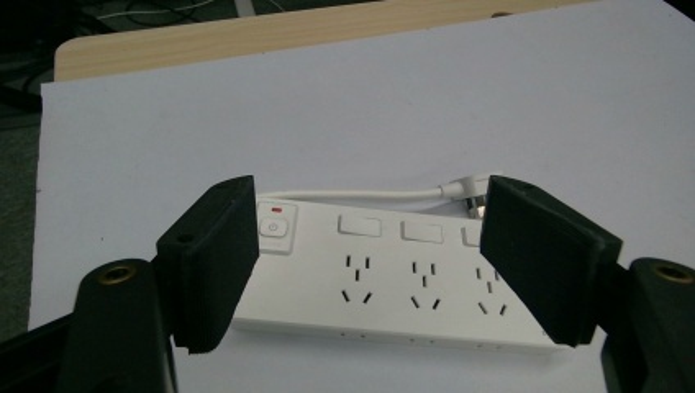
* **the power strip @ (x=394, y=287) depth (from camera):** 9.0 inches
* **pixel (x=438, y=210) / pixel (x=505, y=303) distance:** 3.5 inches
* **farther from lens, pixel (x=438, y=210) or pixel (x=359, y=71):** pixel (x=359, y=71)
